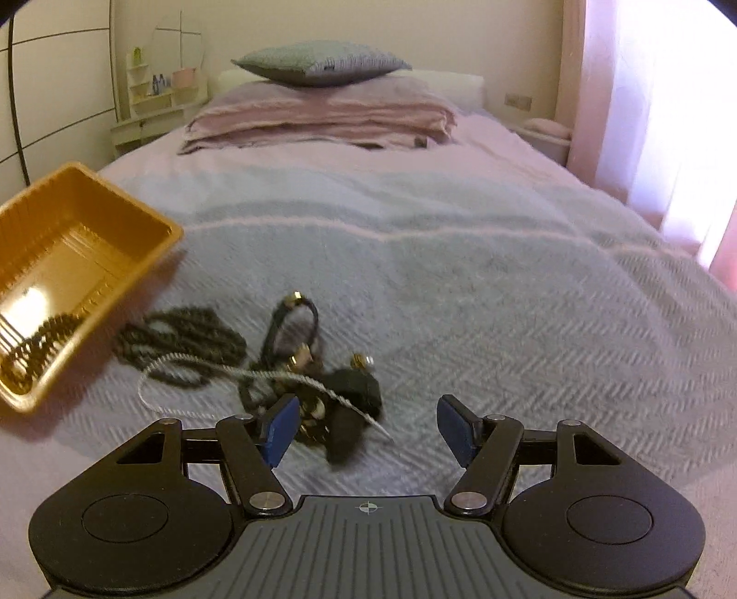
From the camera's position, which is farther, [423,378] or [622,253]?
[622,253]

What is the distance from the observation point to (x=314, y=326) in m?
0.26

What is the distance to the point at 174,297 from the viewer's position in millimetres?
304

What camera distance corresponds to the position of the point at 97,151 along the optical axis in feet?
4.77

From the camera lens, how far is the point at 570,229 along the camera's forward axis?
0.41 metres

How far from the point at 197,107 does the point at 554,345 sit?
2085 mm

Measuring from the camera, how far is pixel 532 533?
0.147 feet

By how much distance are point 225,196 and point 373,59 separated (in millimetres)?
681

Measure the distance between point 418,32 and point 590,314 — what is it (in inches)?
77.46

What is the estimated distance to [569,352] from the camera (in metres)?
0.22

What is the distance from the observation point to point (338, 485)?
0.18 m

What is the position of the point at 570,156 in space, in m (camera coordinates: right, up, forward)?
(1.047, 0.840, 1.399)

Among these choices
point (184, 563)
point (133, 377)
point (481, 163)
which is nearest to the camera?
point (184, 563)

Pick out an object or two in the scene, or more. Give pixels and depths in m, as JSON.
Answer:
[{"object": "bed", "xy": [460, 257], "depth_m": 0.334}, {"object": "grey-green pillow", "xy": [318, 64], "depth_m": 0.675}]

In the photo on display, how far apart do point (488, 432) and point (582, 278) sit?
283mm

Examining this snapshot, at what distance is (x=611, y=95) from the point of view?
100.1 centimetres

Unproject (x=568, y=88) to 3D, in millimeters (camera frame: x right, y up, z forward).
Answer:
(1131, 1300, 1351)

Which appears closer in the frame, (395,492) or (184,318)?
(395,492)
